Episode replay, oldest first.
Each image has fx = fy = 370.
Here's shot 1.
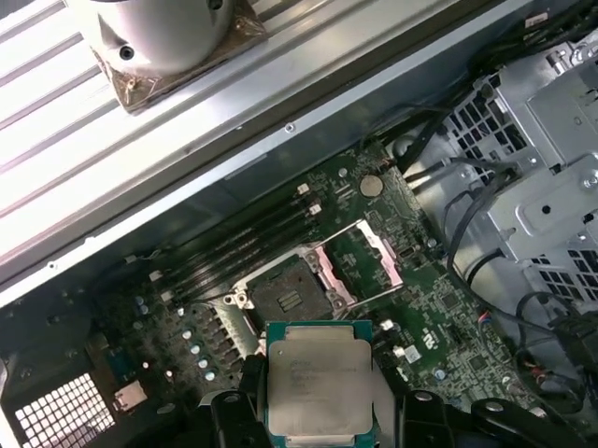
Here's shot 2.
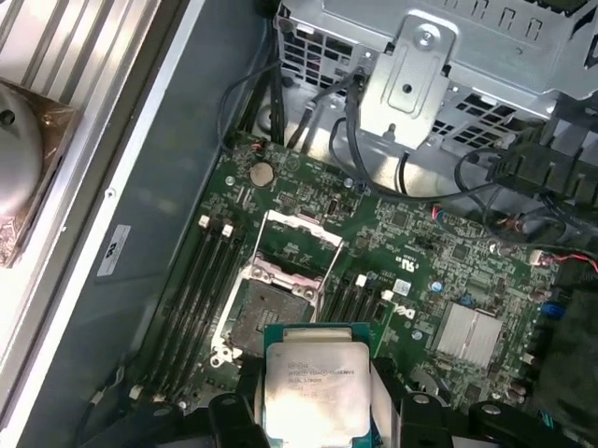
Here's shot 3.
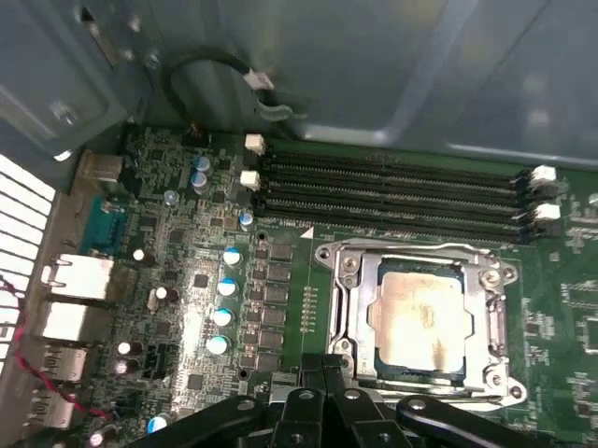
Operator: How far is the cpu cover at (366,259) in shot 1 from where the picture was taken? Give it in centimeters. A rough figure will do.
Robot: The camera is 33 cm from the cpu cover at (366,259) in shot 1.
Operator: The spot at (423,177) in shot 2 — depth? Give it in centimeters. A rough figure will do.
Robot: The camera is 33 cm from the spot at (423,177) in shot 2.
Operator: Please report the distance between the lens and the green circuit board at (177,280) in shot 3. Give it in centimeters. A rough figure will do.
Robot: Close to 18 cm.
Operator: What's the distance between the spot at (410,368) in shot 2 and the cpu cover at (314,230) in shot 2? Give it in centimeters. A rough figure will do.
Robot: About 14 cm apart.
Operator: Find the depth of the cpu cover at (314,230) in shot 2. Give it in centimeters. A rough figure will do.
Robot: Roughly 31 cm from the viewpoint.
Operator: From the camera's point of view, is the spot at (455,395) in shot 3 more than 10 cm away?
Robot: Yes
